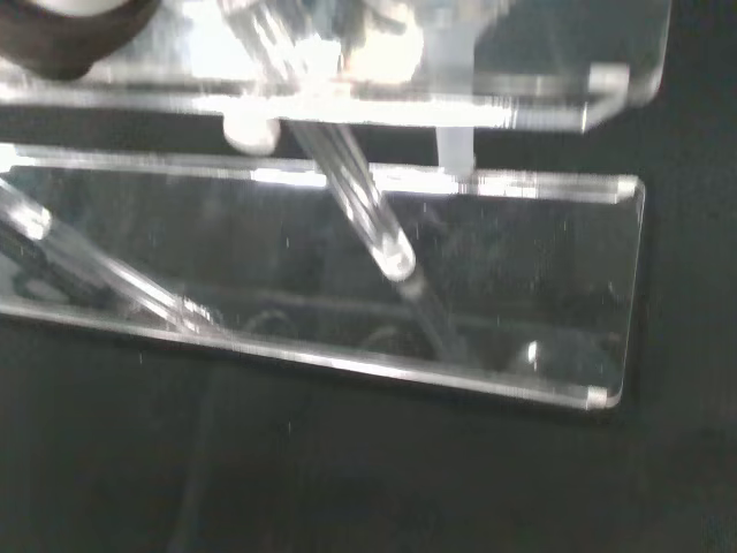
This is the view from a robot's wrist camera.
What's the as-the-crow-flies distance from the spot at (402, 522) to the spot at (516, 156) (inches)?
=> My estimate is 7 inches.
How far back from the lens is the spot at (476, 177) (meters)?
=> Around 0.32 meters.
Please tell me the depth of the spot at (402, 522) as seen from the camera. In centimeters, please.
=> 27 centimeters.
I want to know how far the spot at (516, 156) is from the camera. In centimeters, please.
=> Maybe 32 centimeters.
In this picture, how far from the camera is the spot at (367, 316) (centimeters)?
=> It's 31 centimeters away.
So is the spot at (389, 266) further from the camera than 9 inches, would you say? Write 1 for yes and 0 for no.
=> 1
